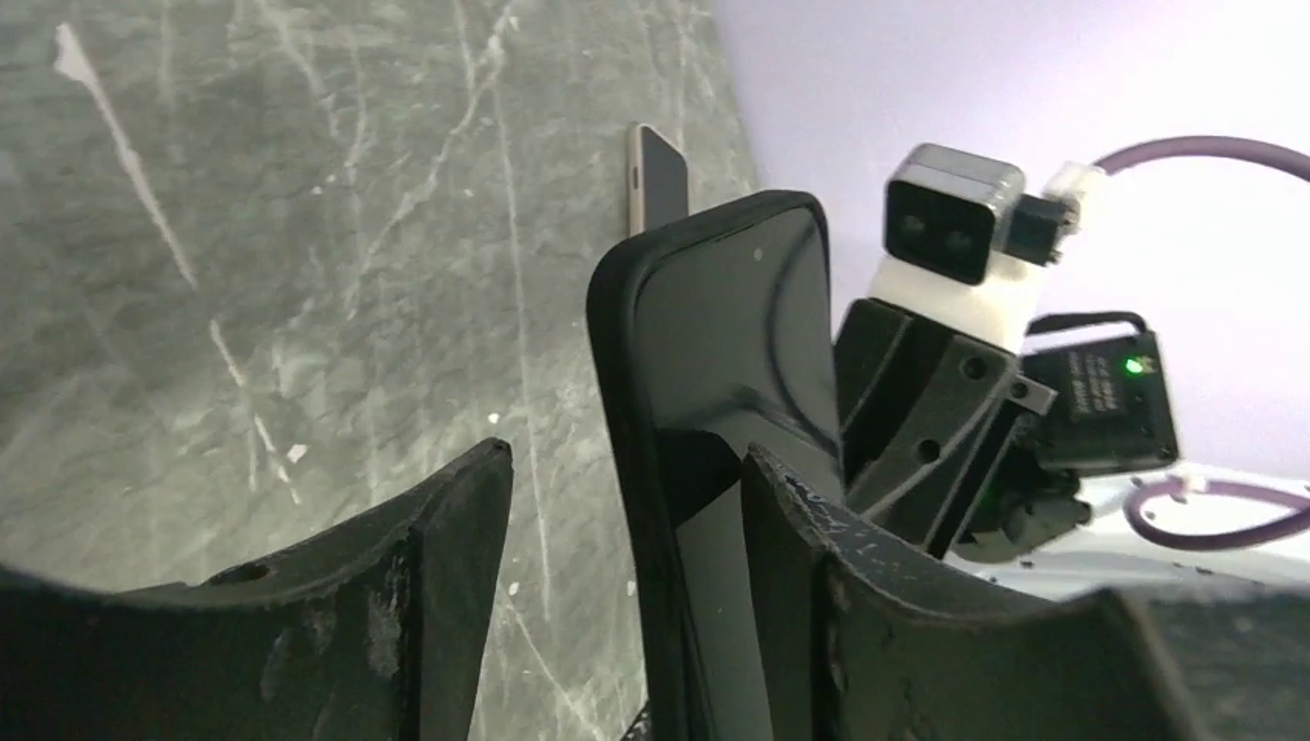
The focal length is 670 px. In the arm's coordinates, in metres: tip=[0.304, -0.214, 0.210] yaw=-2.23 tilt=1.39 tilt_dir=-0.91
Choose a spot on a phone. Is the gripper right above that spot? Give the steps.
Phone: at (706, 294)
Going straight down, the gripper lands at: (626, 452)
Gap right in the picture ~ -0.012 m (measured in the arm's xy plane; from this camera angle, the point appears right of the landing spot)
Gap up in the picture ~ 0.026 m
Picture right, in the arm's axes = (cos(yaw), sin(yaw)) = (cos(-2.23), sin(-2.23)) = (-0.612, -0.790)
Picture up, in the arm's axes = (-sin(yaw), cos(yaw)) = (0.790, -0.612)
Move = gap right * picture right + gap up * picture up = -0.012 * (-0.612, -0.790) + 0.026 * (0.790, -0.612) = (0.028, -0.006) m
Goal = tip + move = (0.304, -0.214) + (0.028, -0.006) = (0.332, -0.220) m
Length of the move = sqrt(0.028**2 + (-0.006)**2) = 0.029 m
Lined up (within 0.02 m)? 0.029 >= 0.02, so no
